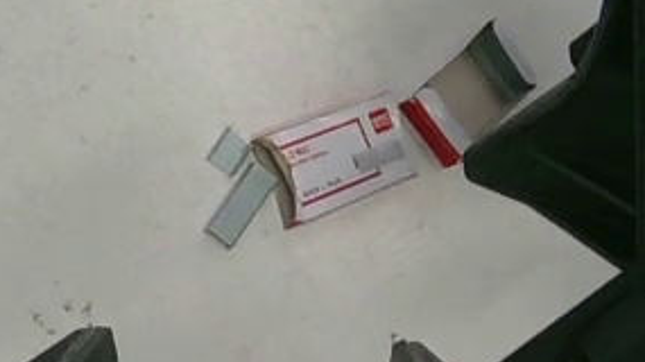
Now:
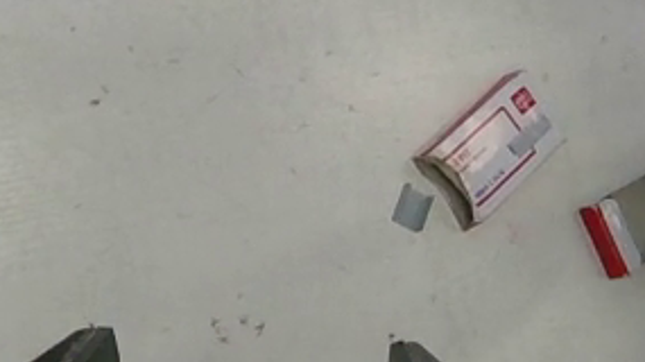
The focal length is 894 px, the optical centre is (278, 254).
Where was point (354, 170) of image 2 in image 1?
[149, 123]
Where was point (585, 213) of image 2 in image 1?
[404, 108]
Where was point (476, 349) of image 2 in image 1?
[322, 273]
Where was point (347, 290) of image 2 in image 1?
[172, 248]
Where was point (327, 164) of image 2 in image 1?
[118, 123]
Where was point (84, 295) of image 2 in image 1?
out of view
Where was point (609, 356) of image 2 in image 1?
[462, 244]
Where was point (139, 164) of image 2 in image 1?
out of view
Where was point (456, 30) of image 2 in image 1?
out of view
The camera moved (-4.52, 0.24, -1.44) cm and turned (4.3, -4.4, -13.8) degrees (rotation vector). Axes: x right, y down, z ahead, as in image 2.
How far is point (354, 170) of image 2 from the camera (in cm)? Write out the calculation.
Match in image 1: (149, 123)
Lens distortion: small
Without the rotation = (149, 123) rotated by (-4.3, 4.4, 13.8) degrees = (245, 173)
Parallax in x = 245 - 354 = -109 px
Pixels from centre = 245 - 278 = -33 px
Depth = (focal length × move right - pixels from centre × move ahead) / parallax = (894 × (-4.52) - (-33) × (-1.44)) / (-109) = (-4040.88 - 47.52) / (-109) = -4088.4 / (-109) = 37.5 cm
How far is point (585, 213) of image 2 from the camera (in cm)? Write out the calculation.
Match in image 1: (404, 108)
Lens distortion: small
Without the rotation = (404, 108) rotated by (-4.3, 4.4, 13.8) degrees = (497, 217)
Parallax in x = 497 - 585 = -88 px
Pixels from centre = 497 - 278 = 219 px
Depth = (focal length × move right - pixels from centre × move ahead) / parallax = (894 × (-4.52) - 219 × (-1.44)) / (-88) = (-4040.88 - (-315.36)) / (-88) = -3725.52 / (-88) = 42.3 cm
